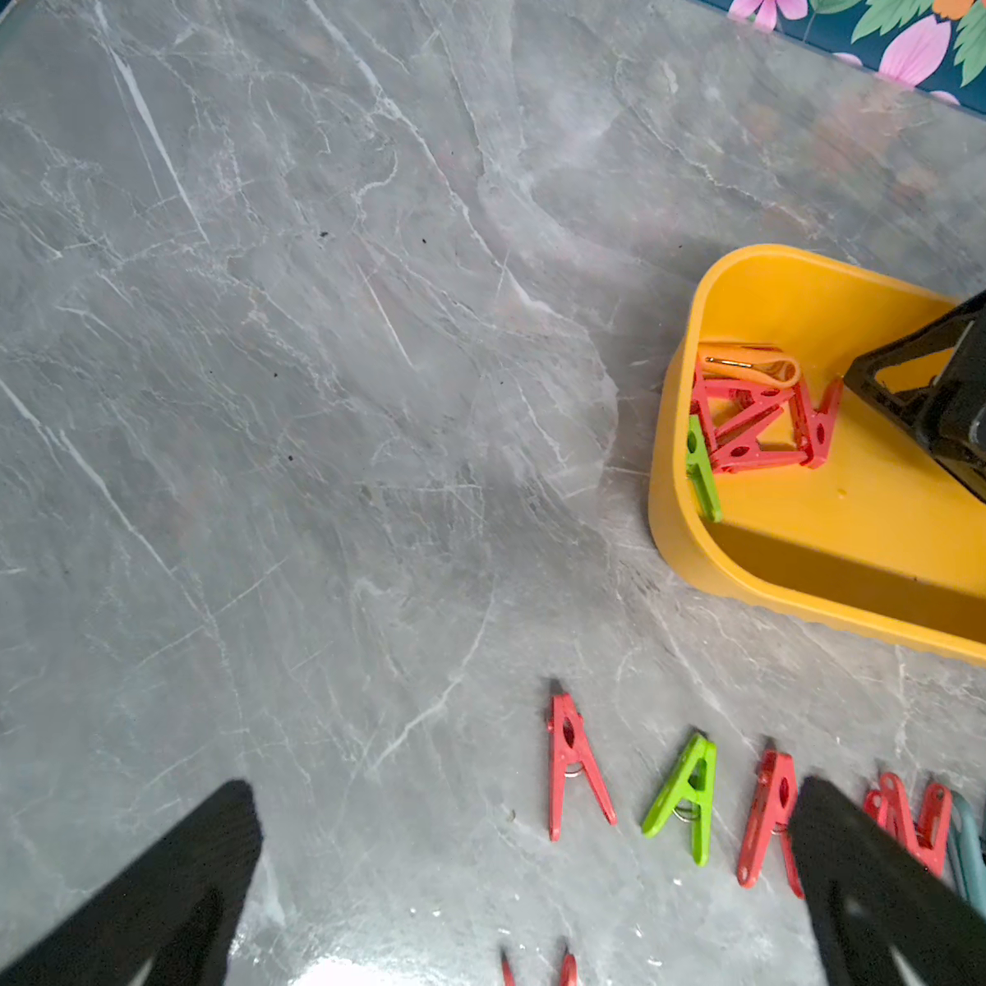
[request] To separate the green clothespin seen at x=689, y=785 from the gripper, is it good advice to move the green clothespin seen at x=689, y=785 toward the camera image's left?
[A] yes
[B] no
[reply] [B] no
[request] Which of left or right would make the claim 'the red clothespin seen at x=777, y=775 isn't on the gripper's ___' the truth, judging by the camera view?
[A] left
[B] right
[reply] [A] left
